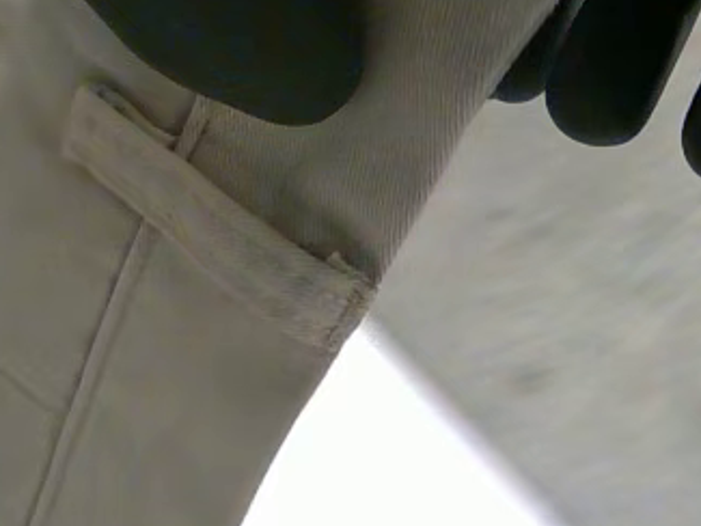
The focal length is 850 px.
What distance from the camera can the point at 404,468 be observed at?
0.637 m

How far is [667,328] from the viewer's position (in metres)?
0.655

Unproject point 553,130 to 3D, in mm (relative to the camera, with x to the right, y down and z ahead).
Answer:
(164, -107, 670)

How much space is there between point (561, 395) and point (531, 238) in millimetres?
132

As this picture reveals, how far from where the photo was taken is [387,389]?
0.698 metres

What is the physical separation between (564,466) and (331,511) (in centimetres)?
23.3

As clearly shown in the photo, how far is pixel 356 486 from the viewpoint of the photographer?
591mm

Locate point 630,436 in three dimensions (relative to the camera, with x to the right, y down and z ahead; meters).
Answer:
(0.226, 0.140, 0.679)

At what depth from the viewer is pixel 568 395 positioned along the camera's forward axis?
2.280 feet

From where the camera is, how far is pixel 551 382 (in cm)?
69.9

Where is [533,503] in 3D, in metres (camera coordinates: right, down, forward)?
(0.153, 0.197, 0.712)

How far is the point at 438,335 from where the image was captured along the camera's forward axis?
73.2 cm

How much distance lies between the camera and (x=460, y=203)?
0.709 m

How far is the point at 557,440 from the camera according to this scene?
70.4 cm
